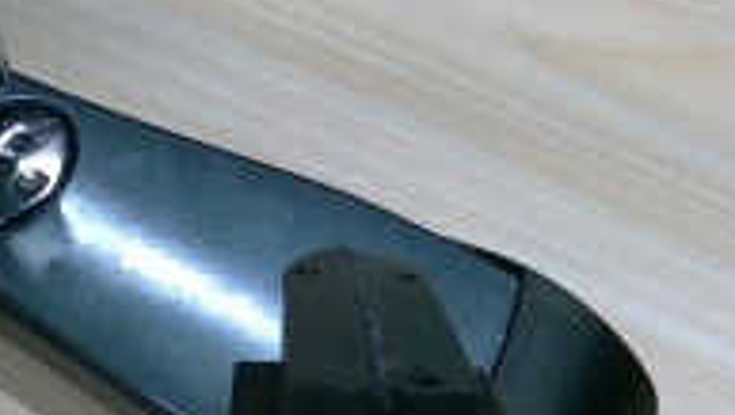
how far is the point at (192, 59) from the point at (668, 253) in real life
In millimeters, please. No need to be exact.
98

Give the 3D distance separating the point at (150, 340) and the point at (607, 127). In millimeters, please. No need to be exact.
99

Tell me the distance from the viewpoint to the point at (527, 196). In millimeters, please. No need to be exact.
154

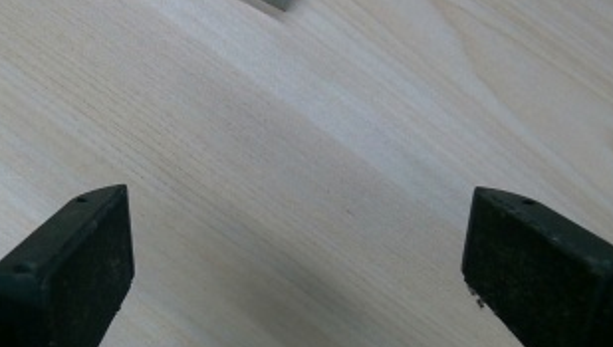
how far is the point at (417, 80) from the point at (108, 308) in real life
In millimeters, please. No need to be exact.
128

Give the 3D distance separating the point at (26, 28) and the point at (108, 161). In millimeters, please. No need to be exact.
55

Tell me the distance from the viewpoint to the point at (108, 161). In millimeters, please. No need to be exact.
136

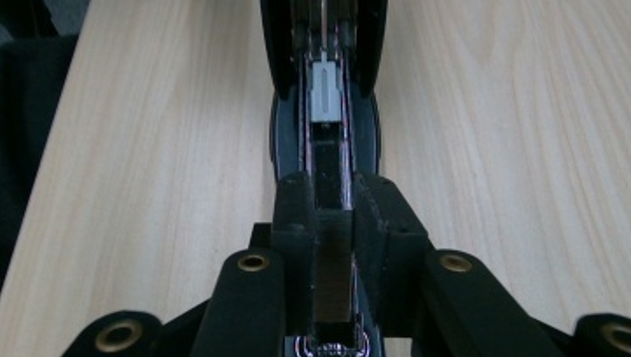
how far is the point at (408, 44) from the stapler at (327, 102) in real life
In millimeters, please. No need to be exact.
92

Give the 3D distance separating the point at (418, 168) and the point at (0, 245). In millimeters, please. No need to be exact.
217

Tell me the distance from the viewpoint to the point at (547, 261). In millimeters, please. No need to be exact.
169

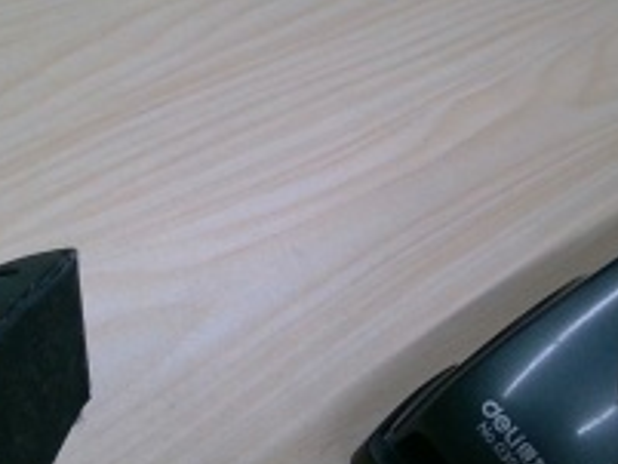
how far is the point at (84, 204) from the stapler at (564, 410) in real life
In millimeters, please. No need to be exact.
162

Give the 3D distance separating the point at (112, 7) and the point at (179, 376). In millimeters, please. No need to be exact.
168

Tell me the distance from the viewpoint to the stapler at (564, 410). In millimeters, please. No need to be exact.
166

